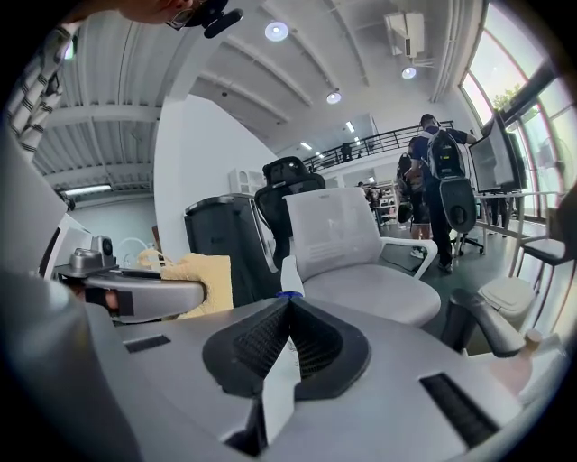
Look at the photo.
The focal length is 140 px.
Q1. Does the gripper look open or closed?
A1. It looks closed.

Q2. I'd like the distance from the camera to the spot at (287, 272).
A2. 17.0 in.

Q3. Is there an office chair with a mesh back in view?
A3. Yes, there is.

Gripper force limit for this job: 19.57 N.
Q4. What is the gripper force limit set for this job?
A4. The gripper force limit is 19.57 N.

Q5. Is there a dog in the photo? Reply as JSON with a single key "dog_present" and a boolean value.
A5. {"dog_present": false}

